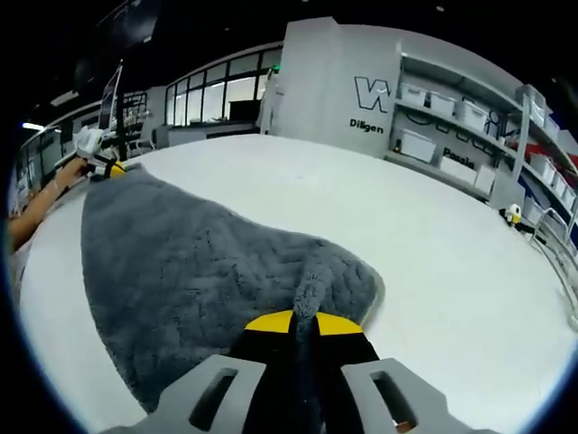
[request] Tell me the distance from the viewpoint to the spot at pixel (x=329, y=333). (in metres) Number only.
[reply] 0.084
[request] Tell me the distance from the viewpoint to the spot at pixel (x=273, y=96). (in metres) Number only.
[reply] 2.171
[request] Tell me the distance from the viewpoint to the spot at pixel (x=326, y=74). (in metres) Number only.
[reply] 2.009
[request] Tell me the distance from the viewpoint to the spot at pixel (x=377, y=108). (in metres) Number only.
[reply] 1.977
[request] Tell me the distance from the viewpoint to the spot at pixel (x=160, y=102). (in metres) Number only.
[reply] 4.363
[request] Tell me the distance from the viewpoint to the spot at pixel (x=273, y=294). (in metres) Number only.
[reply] 0.120
